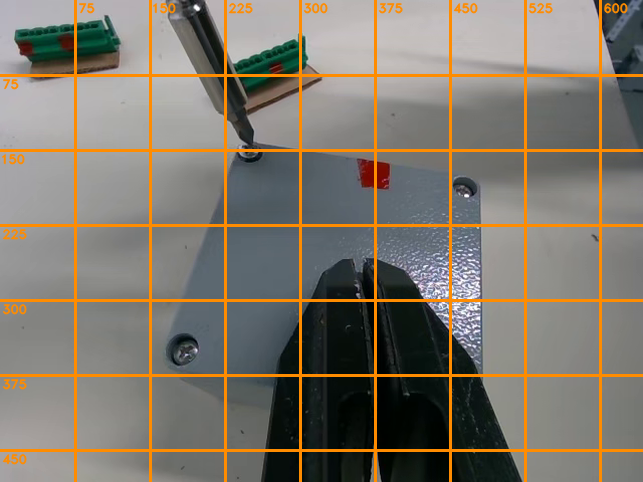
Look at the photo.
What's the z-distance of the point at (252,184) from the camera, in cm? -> 11.0 cm
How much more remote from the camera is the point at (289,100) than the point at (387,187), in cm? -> 8.9 cm
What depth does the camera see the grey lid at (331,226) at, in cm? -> 10.5 cm
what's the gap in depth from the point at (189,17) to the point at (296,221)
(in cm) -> 2.8 cm
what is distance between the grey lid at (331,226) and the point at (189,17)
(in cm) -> 5.7 cm
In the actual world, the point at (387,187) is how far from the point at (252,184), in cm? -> 3.8 cm
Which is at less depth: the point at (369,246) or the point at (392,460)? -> The point at (392,460)
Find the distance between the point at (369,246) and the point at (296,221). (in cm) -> 2.0 cm
